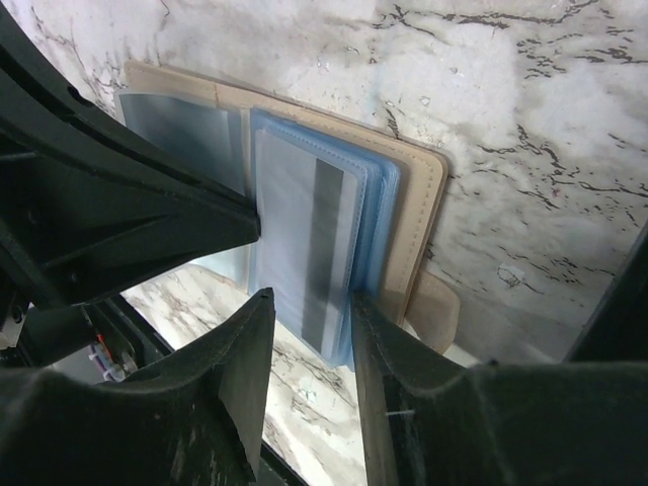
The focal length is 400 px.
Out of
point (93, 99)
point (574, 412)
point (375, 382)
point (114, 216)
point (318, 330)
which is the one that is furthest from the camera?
point (93, 99)

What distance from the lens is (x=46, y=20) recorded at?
25.2cm

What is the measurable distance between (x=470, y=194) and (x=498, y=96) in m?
0.028

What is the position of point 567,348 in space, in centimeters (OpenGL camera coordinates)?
(7.1, -3.0, -11.6)

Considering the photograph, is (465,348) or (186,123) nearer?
(465,348)

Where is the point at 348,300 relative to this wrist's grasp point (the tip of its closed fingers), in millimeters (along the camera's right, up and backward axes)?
(14, -1, -3)

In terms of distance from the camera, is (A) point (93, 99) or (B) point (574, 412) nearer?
(B) point (574, 412)

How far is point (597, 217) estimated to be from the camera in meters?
0.099

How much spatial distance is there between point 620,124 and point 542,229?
0.031 meters

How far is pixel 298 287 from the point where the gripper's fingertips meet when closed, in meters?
0.021

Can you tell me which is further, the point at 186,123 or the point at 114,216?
the point at 186,123

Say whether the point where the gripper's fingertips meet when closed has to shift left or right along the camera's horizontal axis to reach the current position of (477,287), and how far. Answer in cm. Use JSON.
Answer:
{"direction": "right", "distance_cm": 5.4}

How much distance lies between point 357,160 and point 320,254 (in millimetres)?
42

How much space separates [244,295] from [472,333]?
12.9 cm

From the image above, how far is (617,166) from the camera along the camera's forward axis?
92 millimetres

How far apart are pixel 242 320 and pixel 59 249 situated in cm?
7.9

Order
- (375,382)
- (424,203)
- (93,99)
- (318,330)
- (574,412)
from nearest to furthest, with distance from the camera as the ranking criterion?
(574,412)
(375,382)
(424,203)
(318,330)
(93,99)

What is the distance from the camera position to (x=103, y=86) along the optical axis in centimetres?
23.6

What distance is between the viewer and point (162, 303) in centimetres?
30.6

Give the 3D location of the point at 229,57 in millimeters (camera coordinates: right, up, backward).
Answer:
(-40, 76, -160)

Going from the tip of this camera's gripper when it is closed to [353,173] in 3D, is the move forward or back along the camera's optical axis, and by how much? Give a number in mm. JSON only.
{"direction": "back", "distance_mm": 24}

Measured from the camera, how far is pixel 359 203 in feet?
0.418

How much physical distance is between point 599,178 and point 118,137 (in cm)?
14.9

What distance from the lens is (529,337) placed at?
0.123 metres

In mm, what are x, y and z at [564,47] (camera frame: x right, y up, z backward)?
(55, 46, -90)

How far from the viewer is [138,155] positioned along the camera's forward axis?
5.61 inches

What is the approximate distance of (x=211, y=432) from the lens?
70 mm
